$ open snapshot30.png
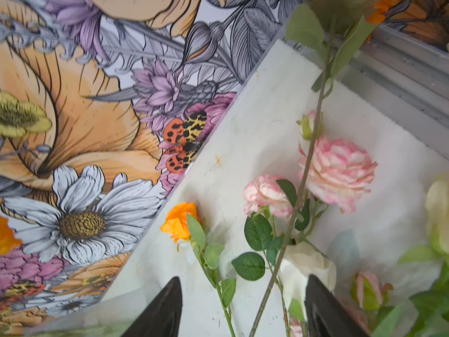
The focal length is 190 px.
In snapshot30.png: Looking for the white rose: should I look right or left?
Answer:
right
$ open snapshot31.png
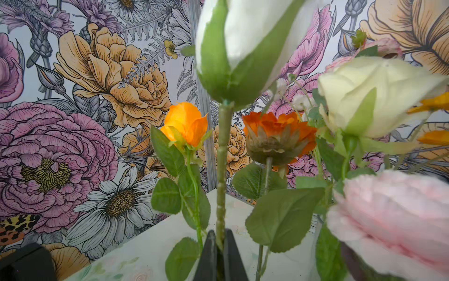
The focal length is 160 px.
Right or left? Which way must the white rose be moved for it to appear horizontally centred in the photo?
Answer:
left
